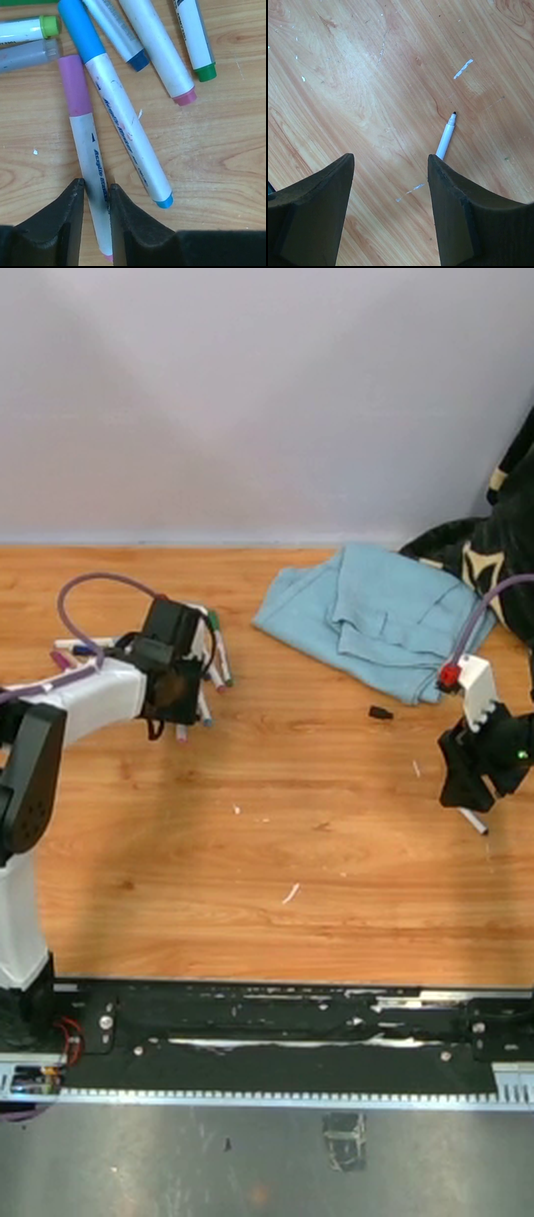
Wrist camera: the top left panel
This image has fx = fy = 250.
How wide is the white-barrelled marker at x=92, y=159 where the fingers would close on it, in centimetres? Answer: 1.2 centimetres
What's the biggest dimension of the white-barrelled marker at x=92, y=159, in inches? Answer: 5.0 inches
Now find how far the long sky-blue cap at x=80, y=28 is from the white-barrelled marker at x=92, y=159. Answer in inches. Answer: 2.6 inches
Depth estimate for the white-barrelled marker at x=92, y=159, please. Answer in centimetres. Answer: 13.8 centimetres
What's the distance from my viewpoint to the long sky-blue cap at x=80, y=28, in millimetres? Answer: 120 millimetres
